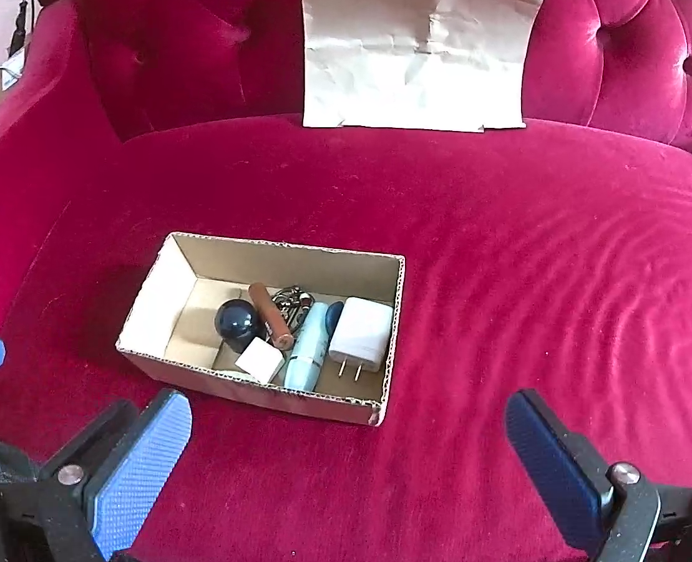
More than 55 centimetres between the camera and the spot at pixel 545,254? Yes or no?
No
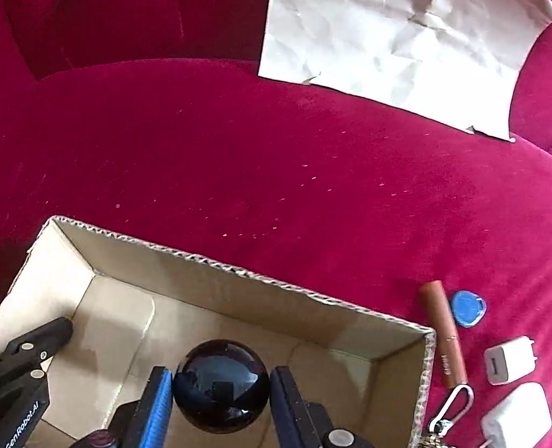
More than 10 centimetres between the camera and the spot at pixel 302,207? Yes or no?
Yes
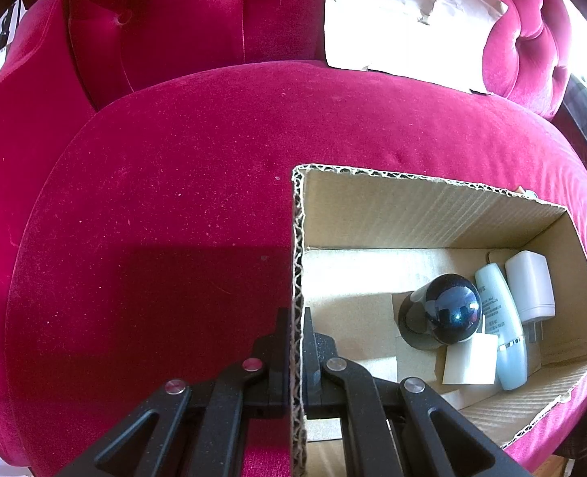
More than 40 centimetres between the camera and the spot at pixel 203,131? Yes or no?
No
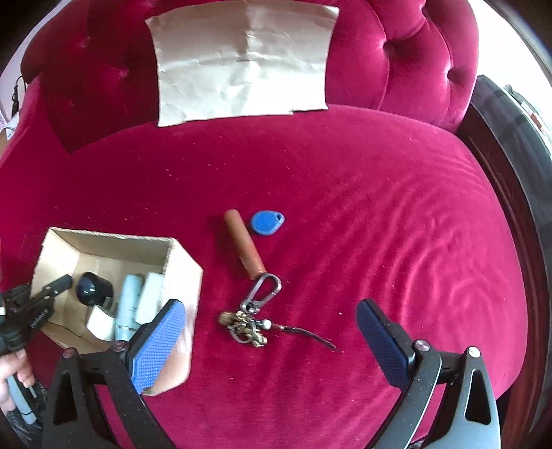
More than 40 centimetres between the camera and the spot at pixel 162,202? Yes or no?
No
